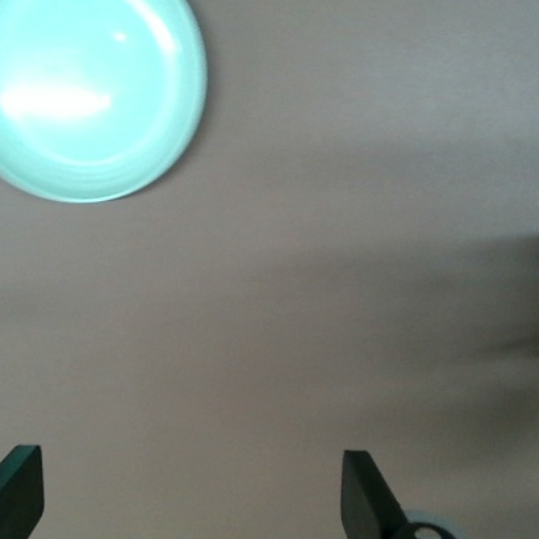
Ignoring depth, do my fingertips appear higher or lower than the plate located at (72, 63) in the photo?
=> In the photo, the fingertips appear lower than the plate located at (72, 63).
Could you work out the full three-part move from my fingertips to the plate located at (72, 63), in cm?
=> Move the gripper 11.3 cm left, 22.0 cm up and 26.7 cm forward.
